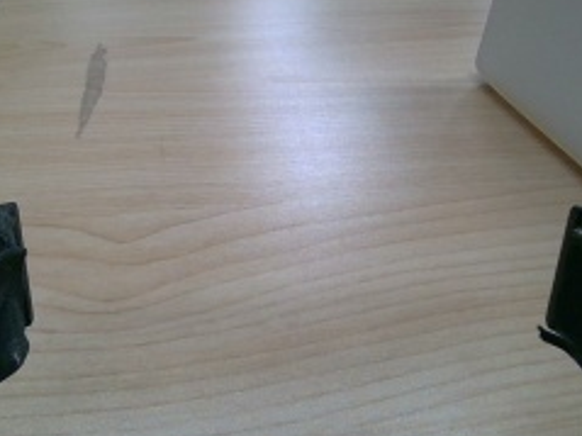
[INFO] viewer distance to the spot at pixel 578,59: 0.210 metres
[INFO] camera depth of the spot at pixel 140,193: 0.191 metres
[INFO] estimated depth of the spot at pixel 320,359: 0.145 metres
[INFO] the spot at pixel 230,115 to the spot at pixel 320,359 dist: 0.129 metres
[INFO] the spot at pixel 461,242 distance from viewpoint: 0.185 metres
